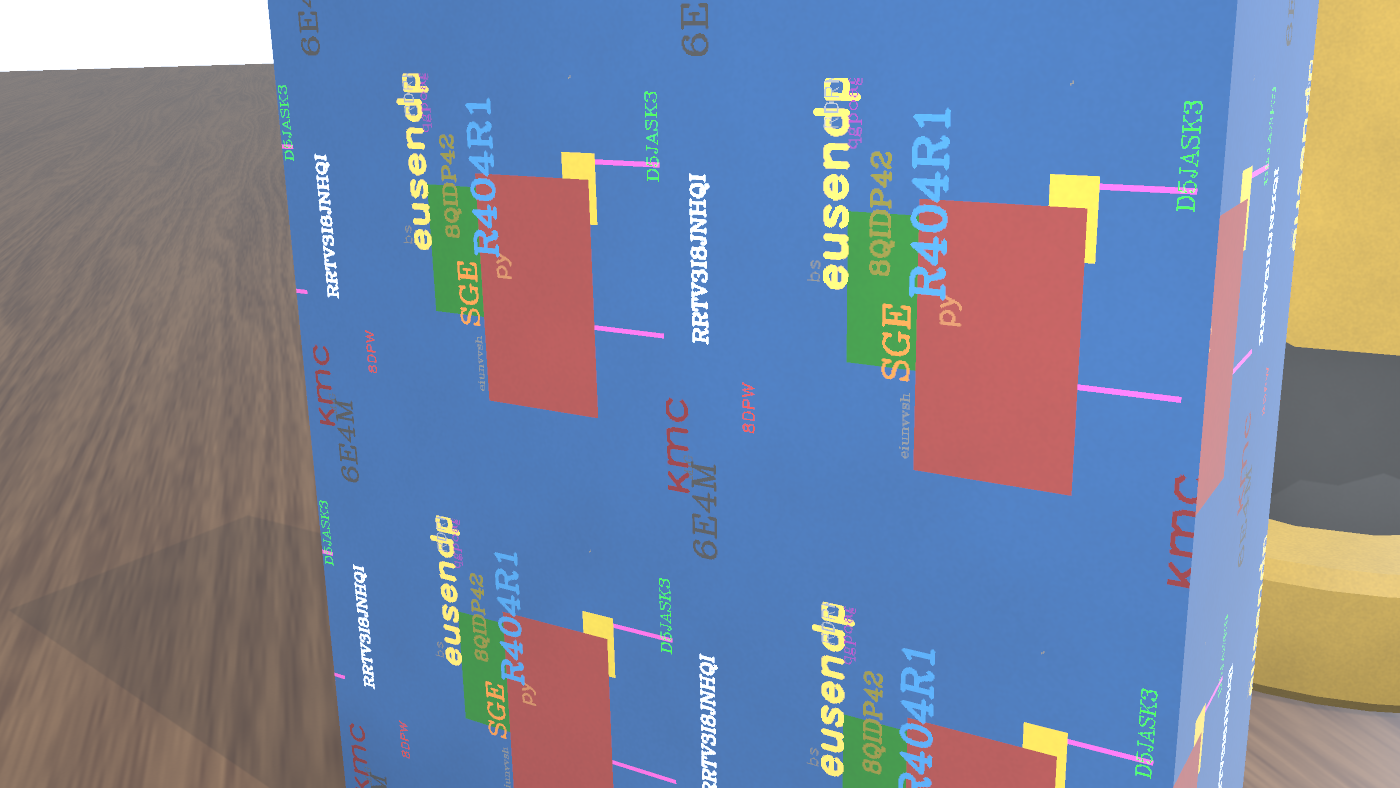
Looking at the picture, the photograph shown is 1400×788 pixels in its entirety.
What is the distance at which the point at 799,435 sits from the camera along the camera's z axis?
0.205 m

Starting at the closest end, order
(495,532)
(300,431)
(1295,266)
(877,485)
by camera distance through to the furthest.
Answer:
1. (877,485)
2. (495,532)
3. (1295,266)
4. (300,431)

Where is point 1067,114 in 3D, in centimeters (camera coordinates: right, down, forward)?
(4.6, -3.5, 17.3)

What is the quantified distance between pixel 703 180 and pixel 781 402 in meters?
0.034

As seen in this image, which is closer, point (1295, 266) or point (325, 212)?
point (325, 212)

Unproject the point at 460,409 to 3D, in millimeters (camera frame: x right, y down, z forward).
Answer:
(-41, 3, 239)

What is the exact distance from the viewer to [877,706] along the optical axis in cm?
20.9

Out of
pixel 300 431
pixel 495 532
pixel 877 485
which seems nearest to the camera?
pixel 877 485

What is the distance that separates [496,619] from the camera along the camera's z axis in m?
0.247

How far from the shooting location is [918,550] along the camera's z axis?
0.199 m

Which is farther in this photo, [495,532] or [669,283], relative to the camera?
[495,532]

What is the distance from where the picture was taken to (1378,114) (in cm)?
30.3

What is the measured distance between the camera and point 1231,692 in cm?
22.0

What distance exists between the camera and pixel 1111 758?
0.191 m

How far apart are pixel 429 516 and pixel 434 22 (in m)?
0.086

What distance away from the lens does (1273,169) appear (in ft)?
0.635

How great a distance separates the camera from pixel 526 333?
0.746 feet

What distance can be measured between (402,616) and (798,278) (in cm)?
11.0

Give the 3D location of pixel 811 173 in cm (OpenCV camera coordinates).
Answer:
(1.6, -3.1, 19.3)

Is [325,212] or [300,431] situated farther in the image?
[300,431]

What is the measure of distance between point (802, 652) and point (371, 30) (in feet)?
0.403

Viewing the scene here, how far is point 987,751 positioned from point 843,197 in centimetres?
8.2
